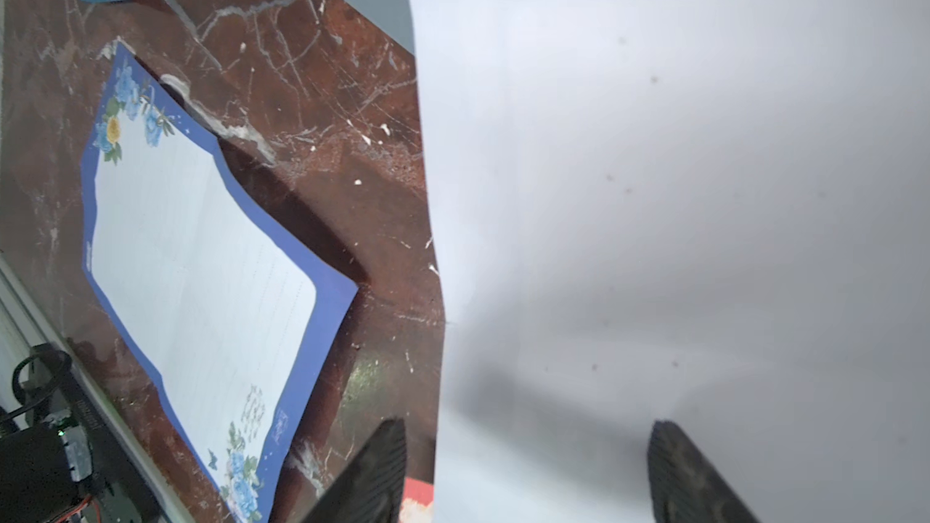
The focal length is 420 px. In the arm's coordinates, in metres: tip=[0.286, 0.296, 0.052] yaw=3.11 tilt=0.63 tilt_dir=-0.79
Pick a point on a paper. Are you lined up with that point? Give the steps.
Paper: pixel (227, 305)
Going straight down, the gripper lands at: (587, 369)
Offset right in the picture ≈ -0.192 m
Offset up in the picture ≈ -0.007 m, ignoring height (the point only appears above the landing spot because of the viewpoint)
Picture right, in the arm's axes = (cos(yaw), sin(yaw)) = (cos(3.11), sin(3.11)) = (-1.000, 0.032)
Picture up, in the arm's axes = (-sin(yaw), cos(yaw)) = (-0.032, -1.000)
Move = offset right * picture right + offset up * picture up = -0.192 * (-1.000, 0.032) + (-0.007) * (-0.032, -1.000) = (0.192, 0.001) m
New position = tip + move = (0.286, 0.296) + (0.192, 0.001) = (0.478, 0.297) m
Distance to move = sqrt(0.192^2 + 0.001^2) = 0.192 m
Lined up (within 0.02 m)? 0.192 >= 0.02, so no
